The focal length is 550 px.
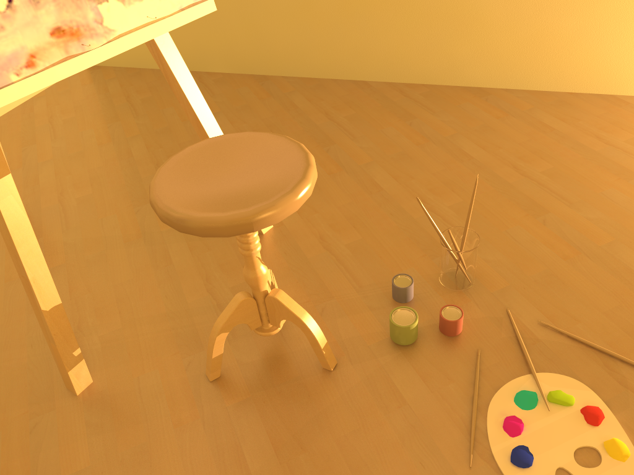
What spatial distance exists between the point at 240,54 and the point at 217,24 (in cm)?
18

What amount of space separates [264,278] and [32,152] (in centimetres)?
174

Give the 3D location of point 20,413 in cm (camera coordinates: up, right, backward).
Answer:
(-44, -74, -138)

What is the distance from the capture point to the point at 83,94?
2.96m

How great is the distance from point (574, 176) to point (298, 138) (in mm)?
1087

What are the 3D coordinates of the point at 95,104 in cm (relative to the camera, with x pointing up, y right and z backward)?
(69, -114, -284)

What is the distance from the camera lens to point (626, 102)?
2.29 metres

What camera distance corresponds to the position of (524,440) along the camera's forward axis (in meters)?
1.18

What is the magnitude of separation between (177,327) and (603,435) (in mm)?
1090

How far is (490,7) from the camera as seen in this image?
7.59 feet

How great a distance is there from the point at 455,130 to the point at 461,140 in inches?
3.3

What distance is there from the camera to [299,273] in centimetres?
168

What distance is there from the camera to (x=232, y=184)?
1.13 metres

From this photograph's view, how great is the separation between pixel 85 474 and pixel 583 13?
235cm

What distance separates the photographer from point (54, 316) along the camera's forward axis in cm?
132

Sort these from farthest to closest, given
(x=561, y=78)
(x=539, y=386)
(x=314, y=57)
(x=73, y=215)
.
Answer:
(x=314, y=57), (x=561, y=78), (x=73, y=215), (x=539, y=386)

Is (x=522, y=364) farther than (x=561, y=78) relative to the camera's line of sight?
No

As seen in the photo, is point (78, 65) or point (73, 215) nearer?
point (78, 65)

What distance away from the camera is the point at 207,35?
9.48 feet

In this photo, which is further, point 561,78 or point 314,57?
point 314,57

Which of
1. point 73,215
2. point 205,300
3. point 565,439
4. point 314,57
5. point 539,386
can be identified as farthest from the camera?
point 314,57

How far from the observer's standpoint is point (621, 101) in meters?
2.30

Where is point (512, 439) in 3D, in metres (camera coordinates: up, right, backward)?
(-0.44, 0.42, -1.19)
